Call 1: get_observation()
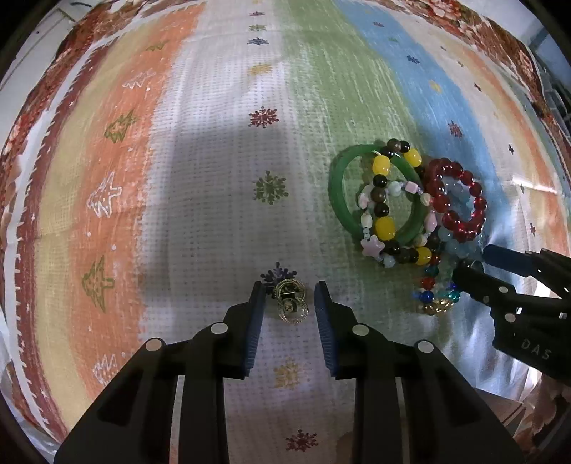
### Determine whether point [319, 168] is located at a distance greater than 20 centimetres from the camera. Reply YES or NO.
NO

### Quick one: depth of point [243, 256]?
12.6 centimetres

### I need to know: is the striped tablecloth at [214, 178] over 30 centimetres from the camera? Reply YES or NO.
NO

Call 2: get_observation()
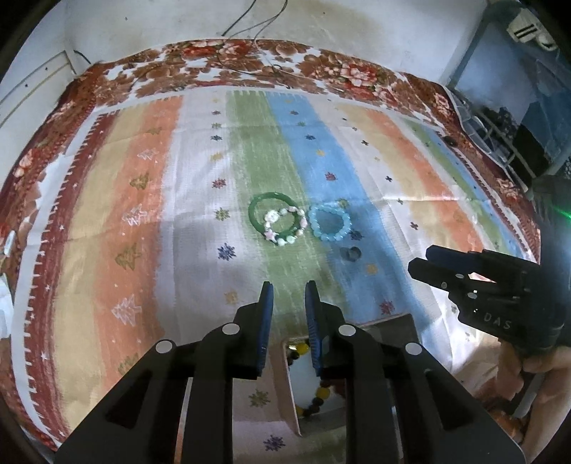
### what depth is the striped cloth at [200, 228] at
27.4 centimetres

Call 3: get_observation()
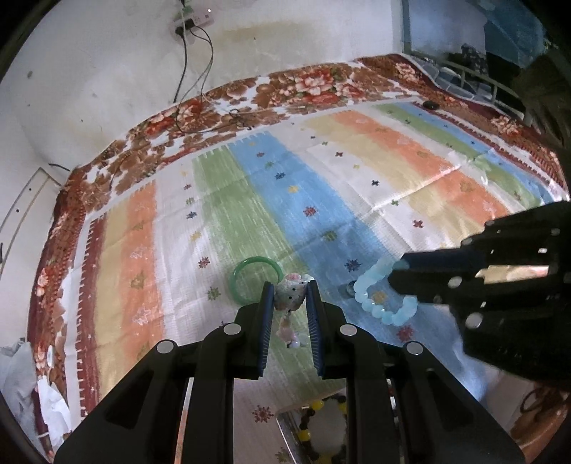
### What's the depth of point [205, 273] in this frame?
31.3 centimetres

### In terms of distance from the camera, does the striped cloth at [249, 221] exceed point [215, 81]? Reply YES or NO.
NO

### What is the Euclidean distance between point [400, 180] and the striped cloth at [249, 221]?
29.9 centimetres

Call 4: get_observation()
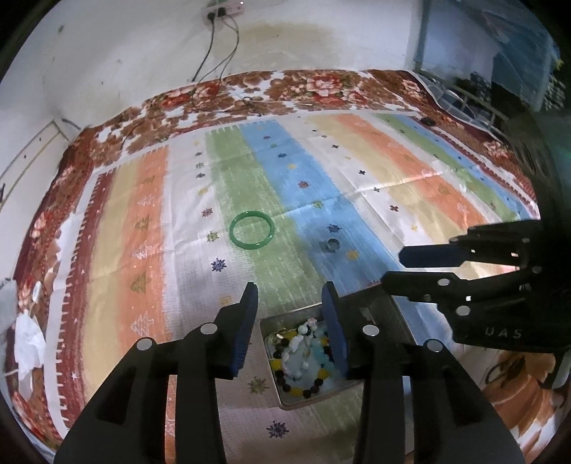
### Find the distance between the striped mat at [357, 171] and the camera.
45.8 centimetres

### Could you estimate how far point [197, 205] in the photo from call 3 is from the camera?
41.5 centimetres

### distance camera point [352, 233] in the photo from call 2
32.4 centimetres

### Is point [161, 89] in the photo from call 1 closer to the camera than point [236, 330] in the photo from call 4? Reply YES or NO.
NO

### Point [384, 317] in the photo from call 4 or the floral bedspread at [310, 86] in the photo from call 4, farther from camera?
the floral bedspread at [310, 86] in the photo from call 4

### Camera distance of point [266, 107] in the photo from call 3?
71.6 centimetres

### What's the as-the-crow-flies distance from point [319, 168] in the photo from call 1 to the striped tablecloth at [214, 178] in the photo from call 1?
6.9 centimetres

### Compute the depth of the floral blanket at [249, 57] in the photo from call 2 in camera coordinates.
63.1 centimetres

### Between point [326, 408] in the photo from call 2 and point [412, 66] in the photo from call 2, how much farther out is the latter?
63.6 centimetres

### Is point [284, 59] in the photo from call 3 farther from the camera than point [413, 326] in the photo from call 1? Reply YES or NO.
YES

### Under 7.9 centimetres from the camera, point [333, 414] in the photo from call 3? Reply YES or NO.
NO

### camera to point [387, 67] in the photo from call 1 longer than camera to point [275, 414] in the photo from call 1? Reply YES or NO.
YES

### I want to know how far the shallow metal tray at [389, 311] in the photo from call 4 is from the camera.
21.0 centimetres

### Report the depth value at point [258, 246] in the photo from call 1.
12.8 centimetres

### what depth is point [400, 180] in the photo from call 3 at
38.5 centimetres

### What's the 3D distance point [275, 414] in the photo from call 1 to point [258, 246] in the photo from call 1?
11.0 centimetres

